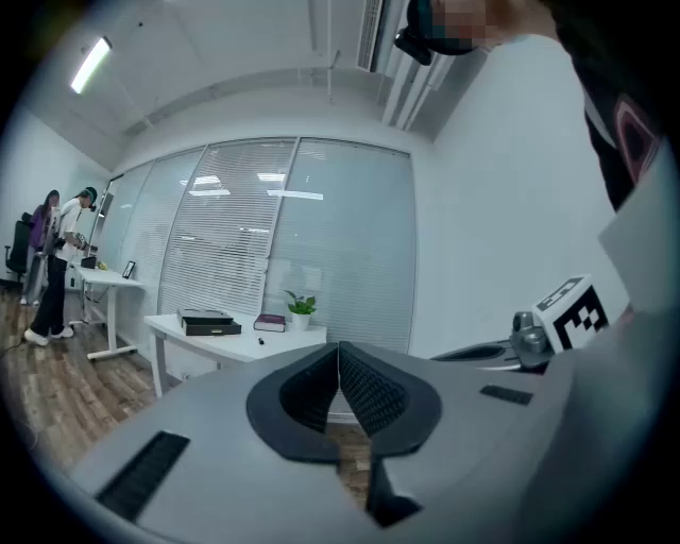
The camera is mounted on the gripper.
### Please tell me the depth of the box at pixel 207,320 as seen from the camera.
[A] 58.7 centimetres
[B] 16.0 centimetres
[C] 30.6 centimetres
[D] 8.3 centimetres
A

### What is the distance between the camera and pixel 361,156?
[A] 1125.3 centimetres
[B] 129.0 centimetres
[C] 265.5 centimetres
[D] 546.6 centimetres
B

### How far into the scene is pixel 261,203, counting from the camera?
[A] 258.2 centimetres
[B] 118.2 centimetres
B

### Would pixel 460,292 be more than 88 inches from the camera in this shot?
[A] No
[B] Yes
A

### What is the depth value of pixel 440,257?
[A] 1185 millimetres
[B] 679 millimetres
A

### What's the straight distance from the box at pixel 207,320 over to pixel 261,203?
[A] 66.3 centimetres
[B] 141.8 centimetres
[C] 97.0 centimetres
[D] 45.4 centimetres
C

